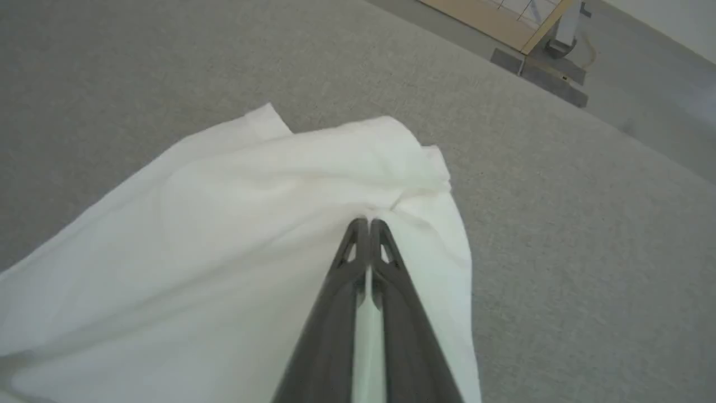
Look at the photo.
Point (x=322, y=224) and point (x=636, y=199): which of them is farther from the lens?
That would be point (x=636, y=199).
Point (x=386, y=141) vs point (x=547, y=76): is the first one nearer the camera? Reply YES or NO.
YES.
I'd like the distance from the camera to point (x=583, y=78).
It's 65.2 cm away.
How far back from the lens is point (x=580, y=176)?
18.2 cm or so.
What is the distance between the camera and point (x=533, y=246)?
16.3 cm from the camera.
